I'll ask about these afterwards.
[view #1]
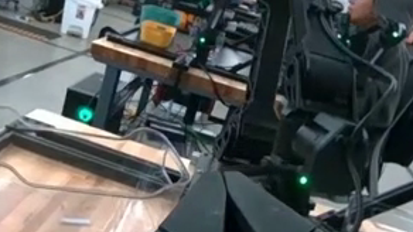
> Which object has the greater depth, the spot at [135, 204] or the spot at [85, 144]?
The spot at [85, 144].
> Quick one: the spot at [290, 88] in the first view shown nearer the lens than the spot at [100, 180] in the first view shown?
Yes.
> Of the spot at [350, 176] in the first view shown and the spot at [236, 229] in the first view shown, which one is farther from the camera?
The spot at [350, 176] in the first view shown.
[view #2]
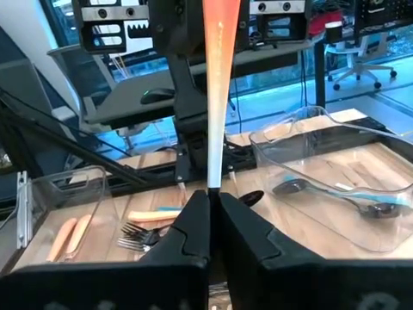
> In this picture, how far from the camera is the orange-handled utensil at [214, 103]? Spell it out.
Ten centimetres.
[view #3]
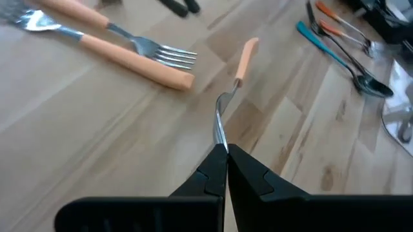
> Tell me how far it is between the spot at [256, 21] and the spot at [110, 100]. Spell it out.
Twenty-three centimetres.
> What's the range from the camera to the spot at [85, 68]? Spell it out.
Nineteen centimetres.
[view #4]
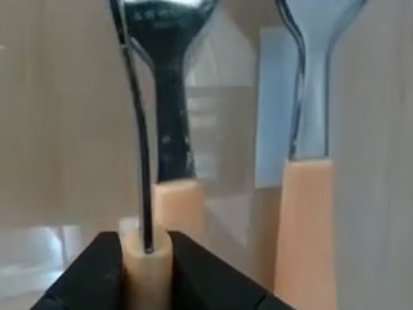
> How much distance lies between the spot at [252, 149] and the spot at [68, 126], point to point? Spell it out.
Five centimetres.
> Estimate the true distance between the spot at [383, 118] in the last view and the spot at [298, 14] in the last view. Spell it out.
Four centimetres.
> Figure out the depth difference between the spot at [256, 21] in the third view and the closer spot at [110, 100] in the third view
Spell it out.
Twelve centimetres.
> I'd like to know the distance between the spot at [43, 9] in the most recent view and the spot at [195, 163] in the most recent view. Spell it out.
Five centimetres.
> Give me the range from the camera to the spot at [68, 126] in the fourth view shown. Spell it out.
Twelve centimetres.
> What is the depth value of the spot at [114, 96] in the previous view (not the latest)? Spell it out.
Nineteen centimetres.
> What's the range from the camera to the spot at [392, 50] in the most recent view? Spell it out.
Fourteen centimetres.
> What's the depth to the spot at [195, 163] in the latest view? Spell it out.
Thirteen centimetres.
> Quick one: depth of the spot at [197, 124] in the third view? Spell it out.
Twenty-two centimetres.
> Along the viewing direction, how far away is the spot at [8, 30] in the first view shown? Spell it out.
Five hundred twelve centimetres.
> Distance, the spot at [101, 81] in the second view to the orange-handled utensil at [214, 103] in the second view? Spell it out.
Two hundred fourteen centimetres.
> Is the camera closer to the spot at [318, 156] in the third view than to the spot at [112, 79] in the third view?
No.
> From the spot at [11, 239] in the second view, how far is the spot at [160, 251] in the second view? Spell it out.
Sixty centimetres.
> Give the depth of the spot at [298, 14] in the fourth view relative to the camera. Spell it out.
Twelve centimetres.
